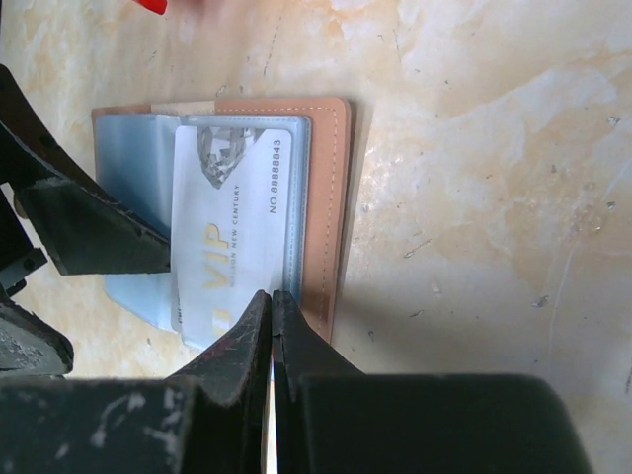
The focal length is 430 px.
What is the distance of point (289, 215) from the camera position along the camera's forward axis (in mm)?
145

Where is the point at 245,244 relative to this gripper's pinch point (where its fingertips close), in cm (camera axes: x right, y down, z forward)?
(-1.2, -1.9, 0.7)

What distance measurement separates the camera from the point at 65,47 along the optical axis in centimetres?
27.9

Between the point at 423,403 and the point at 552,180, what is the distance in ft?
0.30

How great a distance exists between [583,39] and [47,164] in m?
0.19

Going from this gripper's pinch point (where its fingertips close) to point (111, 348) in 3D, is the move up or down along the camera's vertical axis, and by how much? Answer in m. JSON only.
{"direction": "down", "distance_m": 0.046}

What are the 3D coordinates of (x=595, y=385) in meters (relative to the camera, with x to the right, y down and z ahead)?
(0.064, 0.034, 0.102)

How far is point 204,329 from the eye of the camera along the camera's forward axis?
0.565ft

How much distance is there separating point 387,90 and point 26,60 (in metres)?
0.34

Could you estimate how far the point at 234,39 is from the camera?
6.84 inches

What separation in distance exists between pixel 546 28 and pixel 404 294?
0.08 meters

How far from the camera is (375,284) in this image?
137mm

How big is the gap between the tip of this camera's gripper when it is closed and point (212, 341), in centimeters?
4.1

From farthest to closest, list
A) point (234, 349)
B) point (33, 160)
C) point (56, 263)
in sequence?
point (56, 263) > point (33, 160) > point (234, 349)

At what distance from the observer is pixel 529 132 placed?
0.356 ft

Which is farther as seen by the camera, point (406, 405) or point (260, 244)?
point (260, 244)

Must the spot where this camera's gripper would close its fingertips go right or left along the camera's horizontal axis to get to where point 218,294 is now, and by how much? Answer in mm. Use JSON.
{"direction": "left", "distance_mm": 24}

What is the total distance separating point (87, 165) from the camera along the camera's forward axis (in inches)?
10.37

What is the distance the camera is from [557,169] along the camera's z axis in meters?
0.10

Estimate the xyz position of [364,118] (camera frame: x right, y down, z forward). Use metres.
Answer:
(0.015, -0.038, 0.137)

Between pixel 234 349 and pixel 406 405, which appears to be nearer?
pixel 406 405

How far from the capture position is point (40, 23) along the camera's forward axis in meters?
0.31

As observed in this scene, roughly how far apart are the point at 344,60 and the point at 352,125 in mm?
22

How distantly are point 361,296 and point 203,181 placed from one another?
74mm

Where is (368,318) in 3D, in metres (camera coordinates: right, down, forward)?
(0.017, 0.026, 0.139)

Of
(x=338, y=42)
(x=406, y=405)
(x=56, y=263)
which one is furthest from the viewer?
(x=56, y=263)
